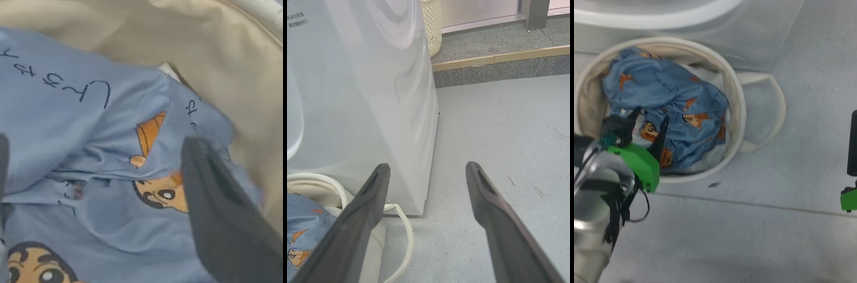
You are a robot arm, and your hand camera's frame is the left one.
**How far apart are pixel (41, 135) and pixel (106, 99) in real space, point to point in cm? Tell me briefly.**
Pixel (106, 99) lies at a distance from pixel (41, 135) of about 3.6cm.

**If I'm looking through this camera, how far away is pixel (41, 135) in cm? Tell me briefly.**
Along the camera's viewing axis, pixel (41, 135) is 16.9cm out.

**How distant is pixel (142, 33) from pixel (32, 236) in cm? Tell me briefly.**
A straight line from pixel (32, 236) to pixel (142, 33) would be 16.1cm long.

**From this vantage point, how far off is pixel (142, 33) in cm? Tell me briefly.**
Measured from the camera, pixel (142, 33) is 28.5cm away.

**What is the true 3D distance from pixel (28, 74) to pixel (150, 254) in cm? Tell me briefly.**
distance from pixel (28, 74) to pixel (150, 254) is roughly 9.1cm

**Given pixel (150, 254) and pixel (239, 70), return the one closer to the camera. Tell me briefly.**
Checking pixel (150, 254) against pixel (239, 70), the one with less depth is pixel (150, 254).

